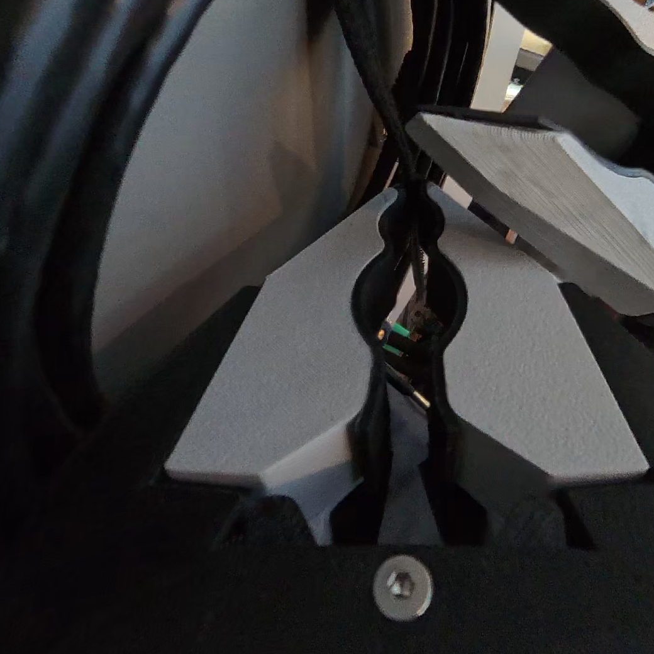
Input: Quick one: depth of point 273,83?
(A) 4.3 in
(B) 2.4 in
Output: A
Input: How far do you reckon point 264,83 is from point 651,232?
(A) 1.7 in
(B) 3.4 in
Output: B
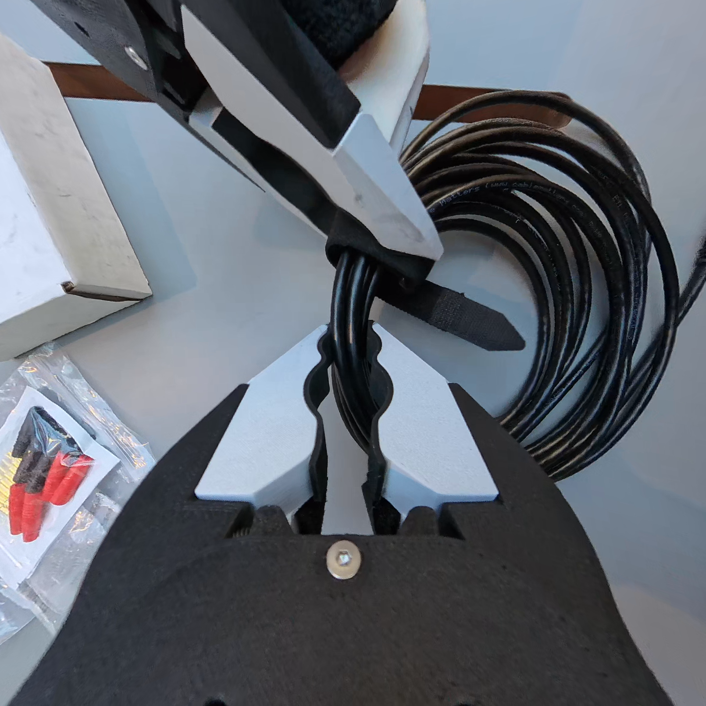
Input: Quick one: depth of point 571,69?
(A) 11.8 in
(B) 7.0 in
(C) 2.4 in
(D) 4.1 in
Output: B
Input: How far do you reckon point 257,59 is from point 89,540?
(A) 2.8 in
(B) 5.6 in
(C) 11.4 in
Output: C
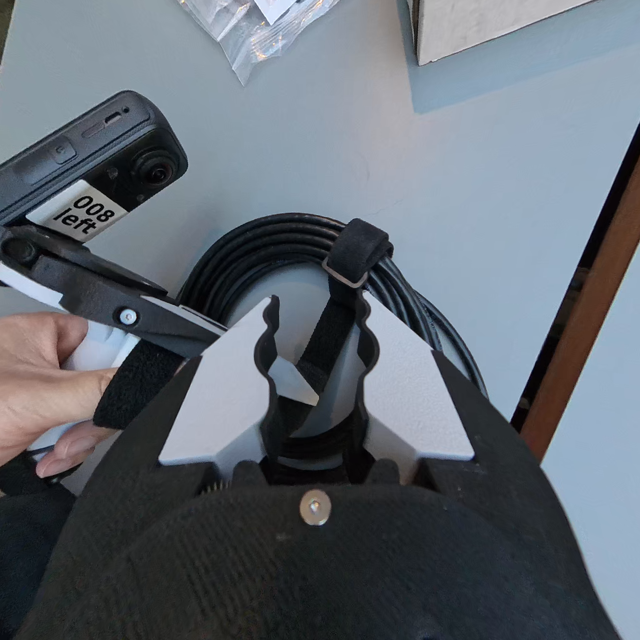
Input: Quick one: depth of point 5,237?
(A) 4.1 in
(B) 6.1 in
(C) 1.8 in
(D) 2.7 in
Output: A
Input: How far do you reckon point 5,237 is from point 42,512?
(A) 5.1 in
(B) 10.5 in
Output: B
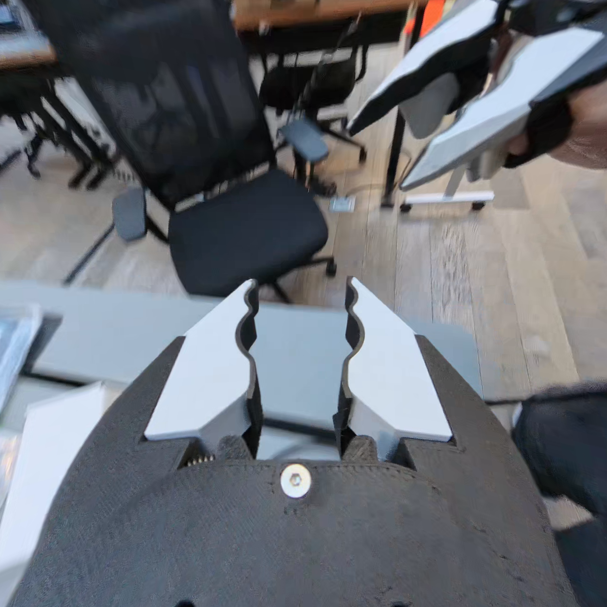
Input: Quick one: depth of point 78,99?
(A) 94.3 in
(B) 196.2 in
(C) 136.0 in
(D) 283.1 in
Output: A
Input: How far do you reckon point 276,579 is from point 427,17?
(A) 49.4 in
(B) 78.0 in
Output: B
